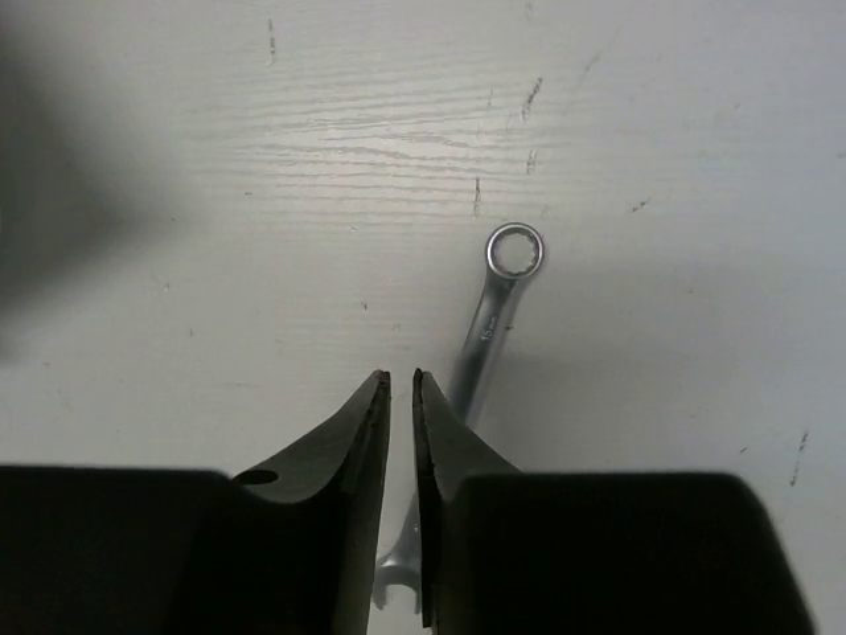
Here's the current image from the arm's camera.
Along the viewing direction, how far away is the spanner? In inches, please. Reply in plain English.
Around 8.3 inches.
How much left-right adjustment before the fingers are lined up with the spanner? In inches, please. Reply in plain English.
Estimate: 1.7 inches right.
